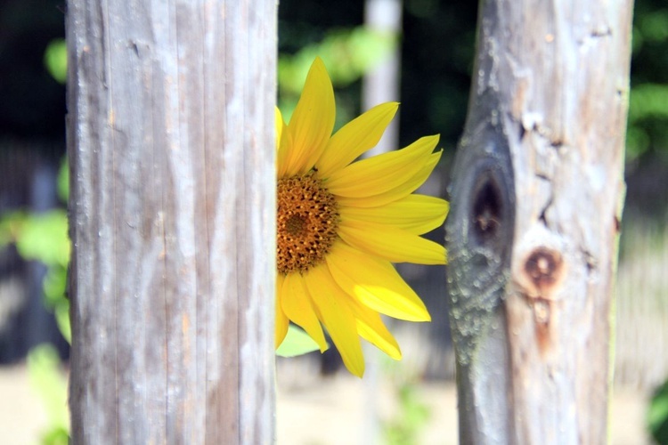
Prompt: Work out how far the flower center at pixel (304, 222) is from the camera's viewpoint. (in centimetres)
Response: 50.4 cm

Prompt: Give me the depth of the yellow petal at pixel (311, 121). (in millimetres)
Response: 482 mm

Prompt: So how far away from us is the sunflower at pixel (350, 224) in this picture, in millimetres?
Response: 501 mm

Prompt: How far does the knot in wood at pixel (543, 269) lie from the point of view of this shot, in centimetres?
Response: 53.6 cm

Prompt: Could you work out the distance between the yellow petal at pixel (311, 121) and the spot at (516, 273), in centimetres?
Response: 12.0 cm

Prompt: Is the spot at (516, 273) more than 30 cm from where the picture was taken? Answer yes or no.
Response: yes

